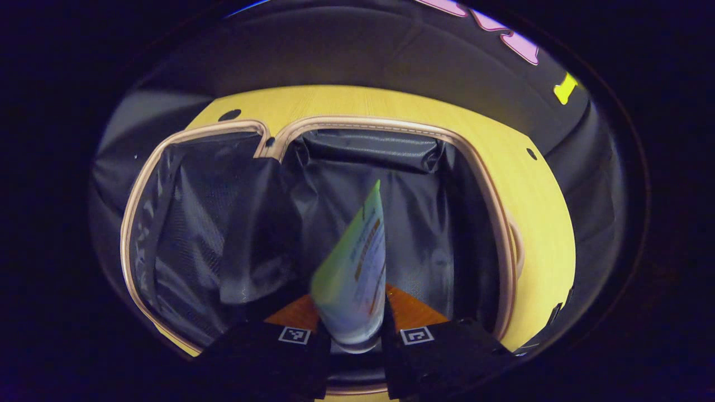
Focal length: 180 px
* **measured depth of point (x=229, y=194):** 13.4 cm
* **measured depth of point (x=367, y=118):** 18.3 cm
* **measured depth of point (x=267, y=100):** 30.3 cm
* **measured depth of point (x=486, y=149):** 31.3 cm
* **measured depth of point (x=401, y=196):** 20.5 cm
